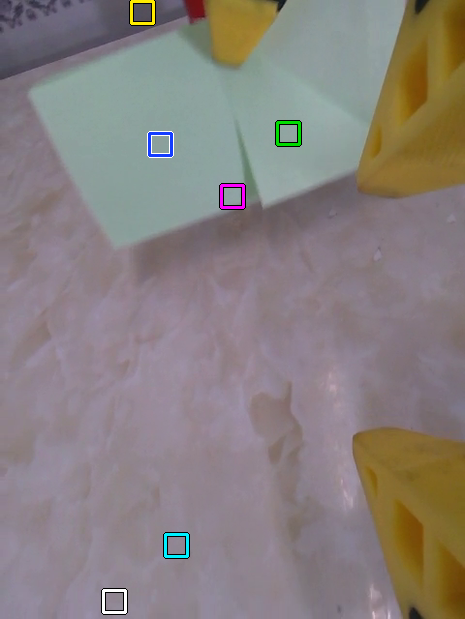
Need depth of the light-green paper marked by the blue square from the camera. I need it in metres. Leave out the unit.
0.213

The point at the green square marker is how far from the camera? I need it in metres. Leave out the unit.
0.217

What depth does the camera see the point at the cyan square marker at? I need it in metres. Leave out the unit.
0.194

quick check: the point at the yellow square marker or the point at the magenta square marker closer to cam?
point at the magenta square marker

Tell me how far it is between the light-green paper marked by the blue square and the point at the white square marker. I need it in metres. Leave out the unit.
0.241

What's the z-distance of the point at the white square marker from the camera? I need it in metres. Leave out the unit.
0.188

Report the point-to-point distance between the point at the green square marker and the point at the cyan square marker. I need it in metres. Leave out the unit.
0.231

